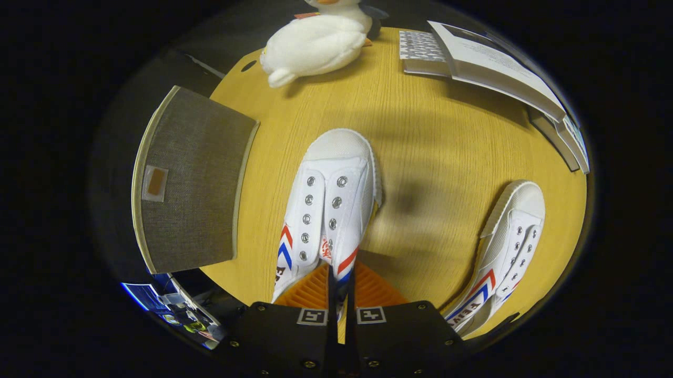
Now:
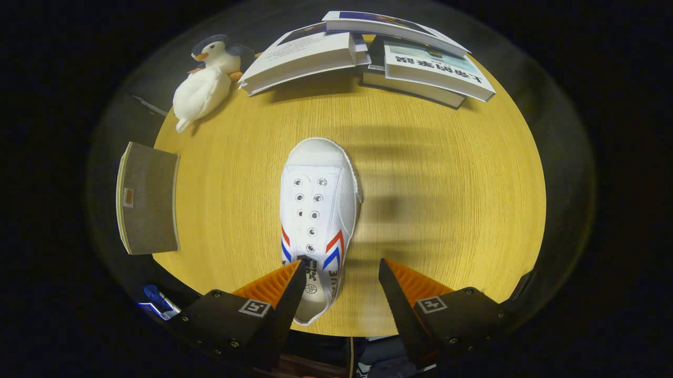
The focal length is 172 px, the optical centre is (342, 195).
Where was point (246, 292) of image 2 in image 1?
on the gripper
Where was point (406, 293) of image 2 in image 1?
on the gripper
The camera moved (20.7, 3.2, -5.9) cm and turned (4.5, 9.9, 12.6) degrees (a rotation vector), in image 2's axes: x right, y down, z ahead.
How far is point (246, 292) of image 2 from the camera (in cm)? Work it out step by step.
In image 1: it moves with the camera, so can't triangulate
Depth by eye ≈ 8.2 cm
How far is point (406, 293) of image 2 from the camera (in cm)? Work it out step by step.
In image 1: it moves with the camera, so can't triangulate
Depth by eye ≈ 8.7 cm
